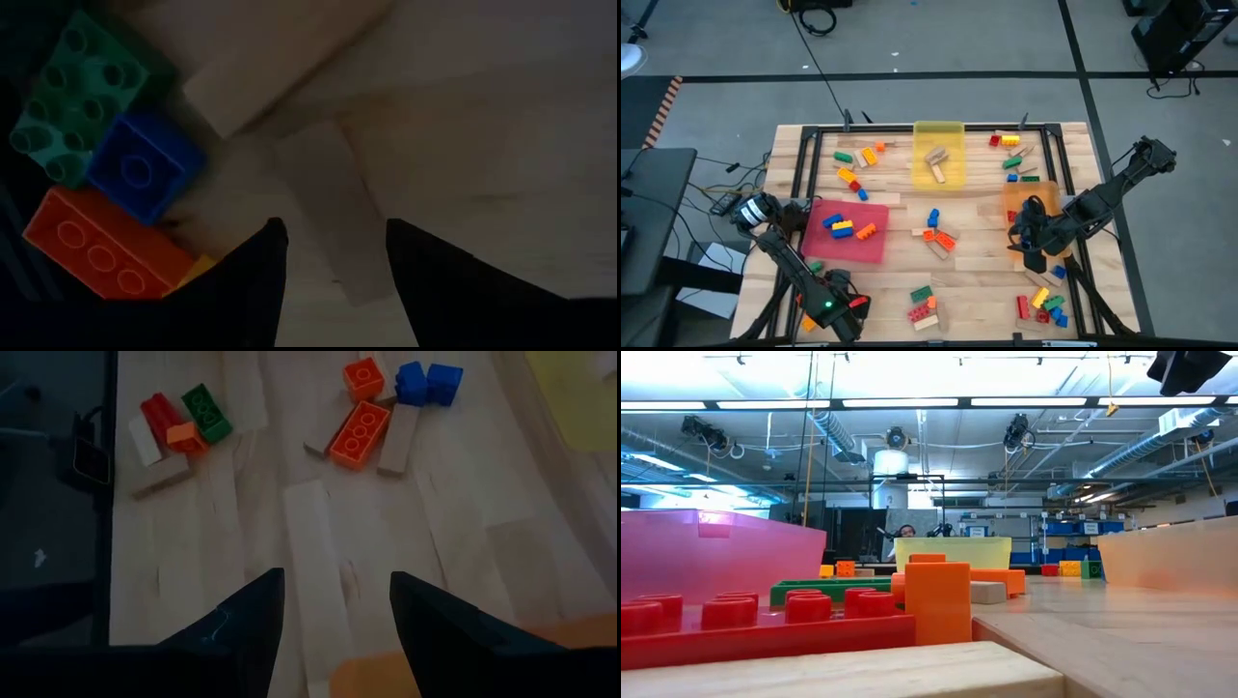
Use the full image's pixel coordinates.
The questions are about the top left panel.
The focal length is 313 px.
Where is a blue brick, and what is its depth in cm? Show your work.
Location: (143, 174)
Endpoints: (111, 200), (175, 124)
Size in the image = sqrt((175 - 111)**2 + (200 - 124)**2) = 99 px
Physical size ~ 3.8 cm
Depth = focal length * physical size / size in the image = 313 * 3.8 / 99 = 12.0 cm
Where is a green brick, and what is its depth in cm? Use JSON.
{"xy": [83, 92], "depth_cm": 11.1}
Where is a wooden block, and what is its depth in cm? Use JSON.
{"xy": [280, 59], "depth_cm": 10.8}
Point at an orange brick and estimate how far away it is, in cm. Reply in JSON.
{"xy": [104, 245], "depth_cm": 13.1}
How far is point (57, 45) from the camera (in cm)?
10.8
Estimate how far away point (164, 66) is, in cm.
11.8
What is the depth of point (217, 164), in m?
0.135
